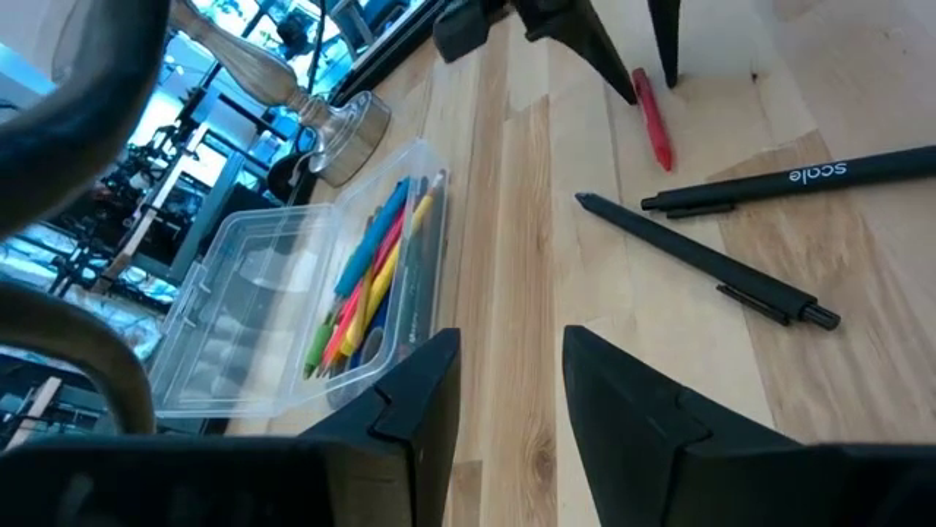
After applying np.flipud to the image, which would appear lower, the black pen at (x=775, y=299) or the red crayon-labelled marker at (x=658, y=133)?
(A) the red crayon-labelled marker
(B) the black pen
(A) the red crayon-labelled marker
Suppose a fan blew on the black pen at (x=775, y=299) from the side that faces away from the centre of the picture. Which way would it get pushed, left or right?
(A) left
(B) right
(A) left
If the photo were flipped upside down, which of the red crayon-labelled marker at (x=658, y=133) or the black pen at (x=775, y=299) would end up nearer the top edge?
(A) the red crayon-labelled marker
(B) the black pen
(B) the black pen
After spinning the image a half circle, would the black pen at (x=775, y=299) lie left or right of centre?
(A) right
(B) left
(B) left
